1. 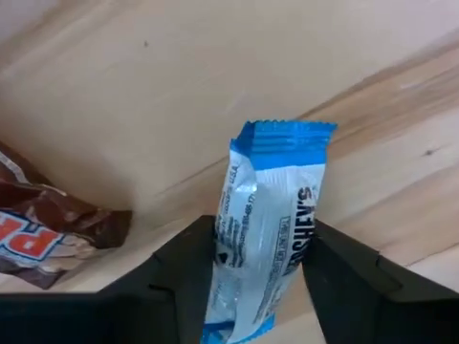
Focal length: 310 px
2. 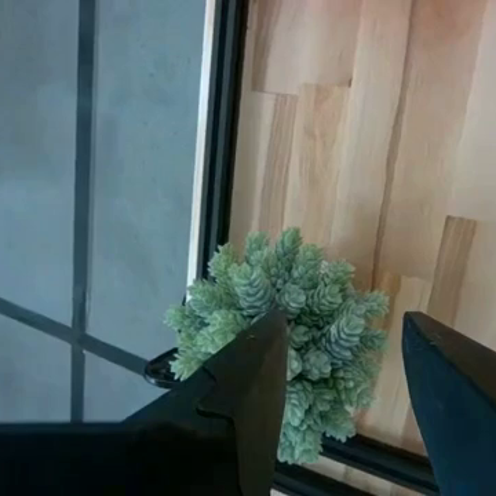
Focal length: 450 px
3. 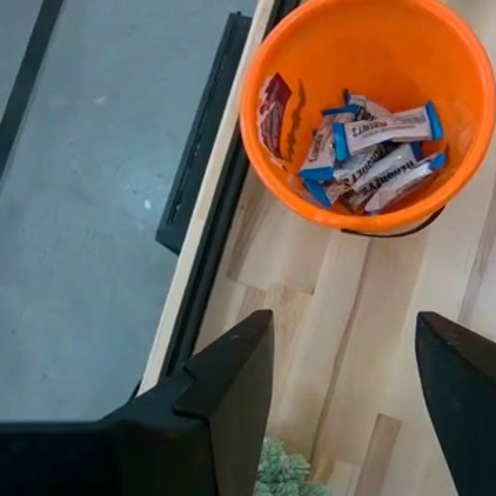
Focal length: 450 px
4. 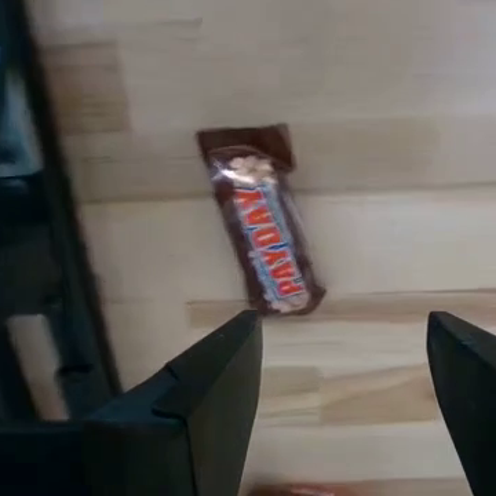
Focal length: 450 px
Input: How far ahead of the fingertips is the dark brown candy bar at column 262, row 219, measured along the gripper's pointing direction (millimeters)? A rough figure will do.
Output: 92 mm.
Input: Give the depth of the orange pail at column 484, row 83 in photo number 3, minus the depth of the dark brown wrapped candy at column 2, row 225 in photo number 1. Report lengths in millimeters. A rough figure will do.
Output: 207 mm.
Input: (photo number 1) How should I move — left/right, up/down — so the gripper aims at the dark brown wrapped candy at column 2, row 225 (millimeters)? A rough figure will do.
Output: Left 67 mm / up 17 mm.
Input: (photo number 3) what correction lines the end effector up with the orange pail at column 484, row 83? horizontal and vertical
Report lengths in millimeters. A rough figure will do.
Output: Right 103 mm / up 60 mm.
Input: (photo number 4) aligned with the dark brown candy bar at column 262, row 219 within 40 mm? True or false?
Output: True.
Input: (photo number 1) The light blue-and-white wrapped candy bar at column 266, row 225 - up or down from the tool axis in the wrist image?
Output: Up.
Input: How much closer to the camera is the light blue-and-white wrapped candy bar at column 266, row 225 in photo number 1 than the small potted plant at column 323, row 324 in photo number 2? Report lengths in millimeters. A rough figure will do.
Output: 200 mm.
